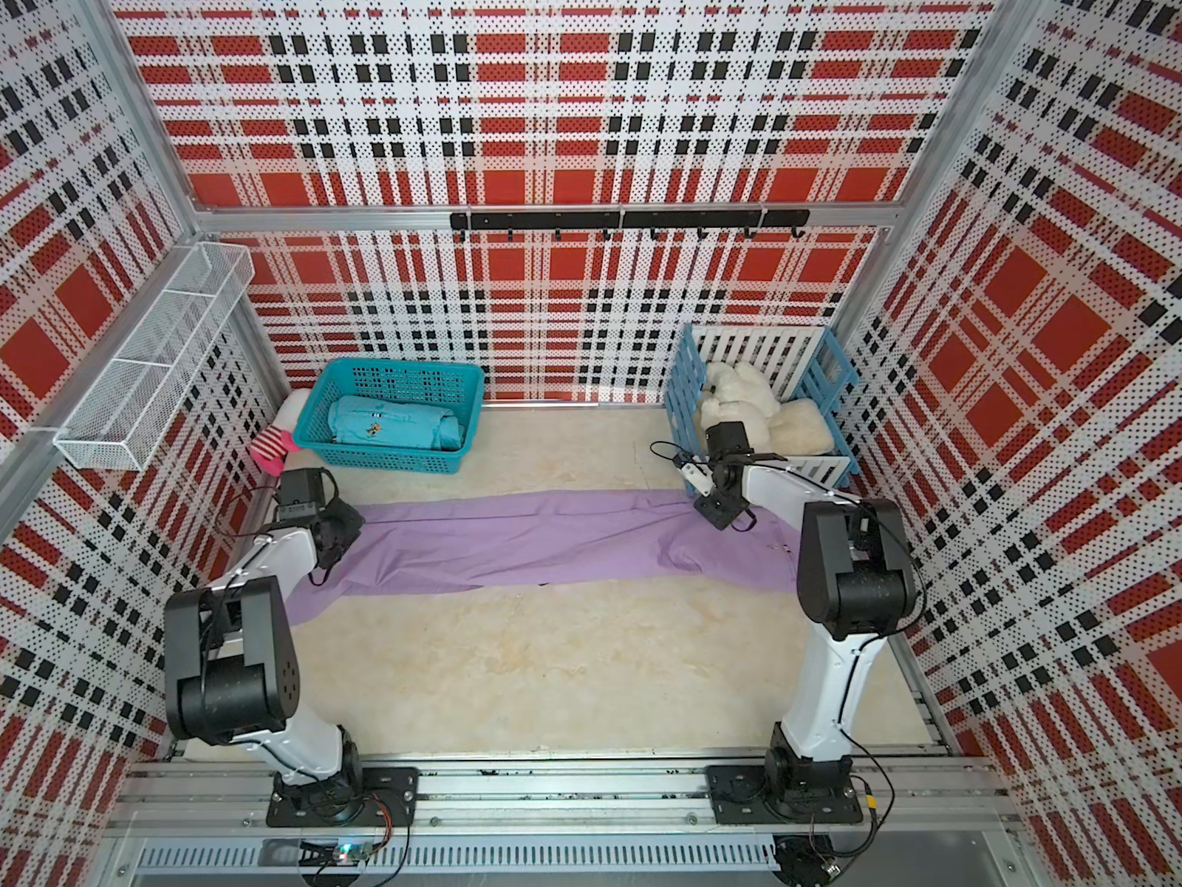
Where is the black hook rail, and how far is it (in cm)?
(752, 219), 90.6 cm
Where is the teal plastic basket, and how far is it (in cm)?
(360, 415), 110.0 cm
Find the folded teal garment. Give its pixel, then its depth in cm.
(360, 418), 109.8 cm
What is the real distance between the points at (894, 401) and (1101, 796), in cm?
60.0
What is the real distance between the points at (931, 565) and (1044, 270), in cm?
45.7
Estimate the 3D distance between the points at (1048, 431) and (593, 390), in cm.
78.2
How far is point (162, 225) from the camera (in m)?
0.87
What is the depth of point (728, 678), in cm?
86.6
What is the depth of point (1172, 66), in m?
0.56
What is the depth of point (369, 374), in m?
1.21
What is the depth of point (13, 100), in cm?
61.3
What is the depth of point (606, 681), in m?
0.85
